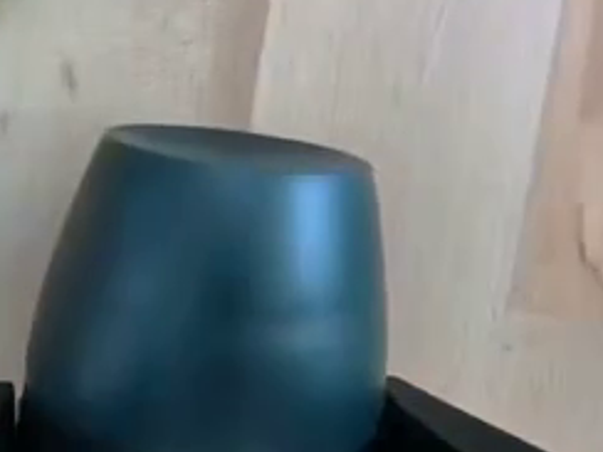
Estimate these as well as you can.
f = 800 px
The distance between the lens and pixel column 339, row 413 is 8.6 cm.
The distance of pixel column 468, row 401 from pixel column 339, row 413 is about 5.0 cm.
Looking through the camera, pixel column 591, row 344 is about 13.5 cm away.
The z-distance from the camera to pixel column 468, row 401 is 13.1 cm.
